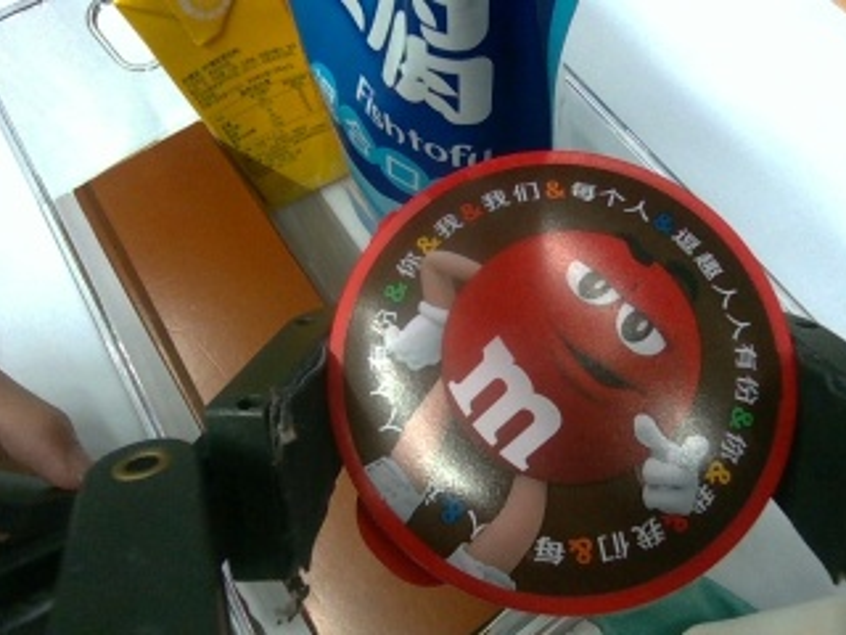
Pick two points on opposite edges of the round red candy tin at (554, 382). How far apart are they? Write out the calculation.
True span ≈ 6.4 cm
Edge pixels: (334, 382), (794, 382)
Apparent span = 794 − 334 = 460 px
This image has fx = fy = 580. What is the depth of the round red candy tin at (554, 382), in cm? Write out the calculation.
Distance = focal length × true span / apparent span = 580 × 6.4 / 460 = 8.1 cm
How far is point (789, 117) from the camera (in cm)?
26.2
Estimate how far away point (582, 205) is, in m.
0.083
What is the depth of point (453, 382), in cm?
8.0
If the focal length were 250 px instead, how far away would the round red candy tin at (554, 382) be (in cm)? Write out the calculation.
Distance = focal length × true span / apparent span = 250 × 6.4 / 460 = 3.5 cm
